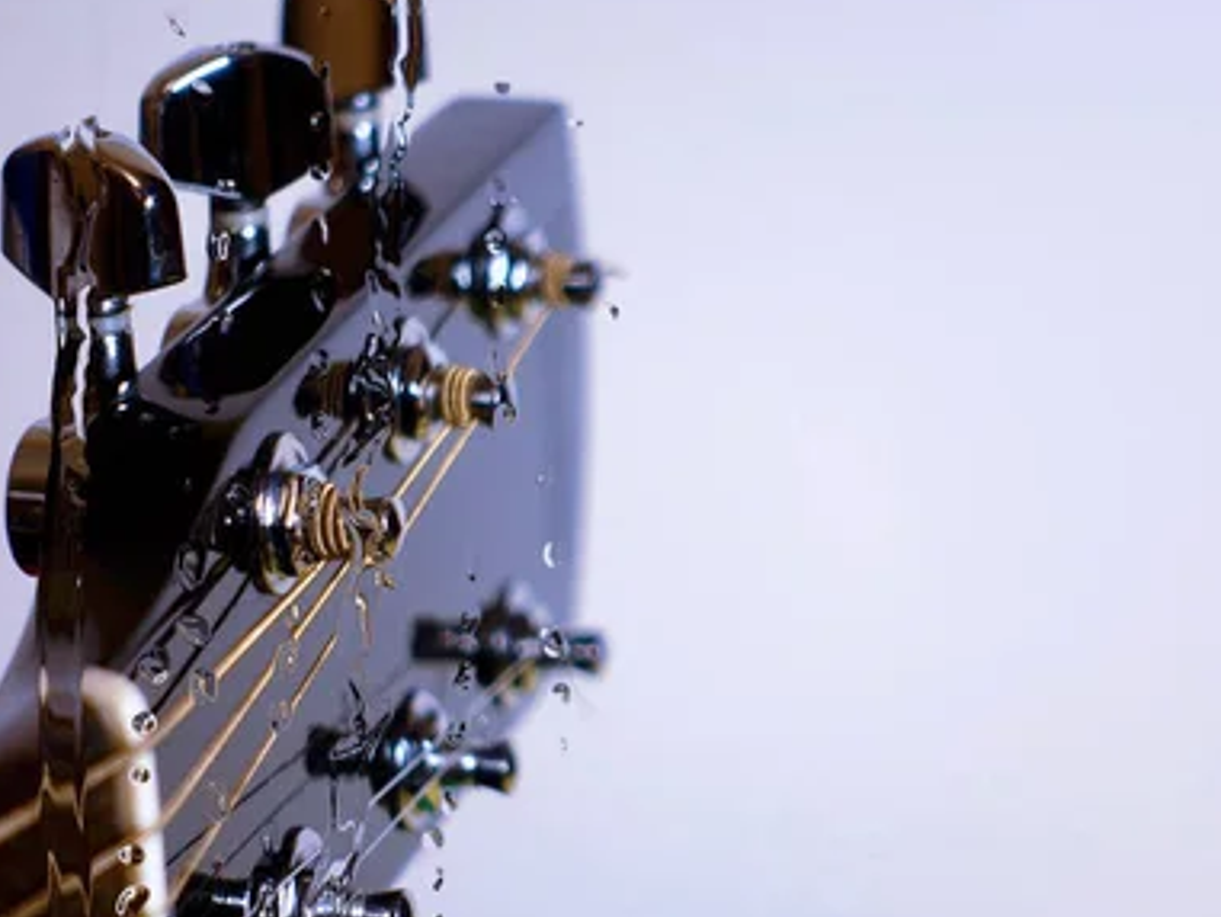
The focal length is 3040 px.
The real width of the tuning peg at <94, 238> is roughly 0.02 meters.
From the look of it, the tuning peg at <94, 238> is 0.32 meters from the camera.
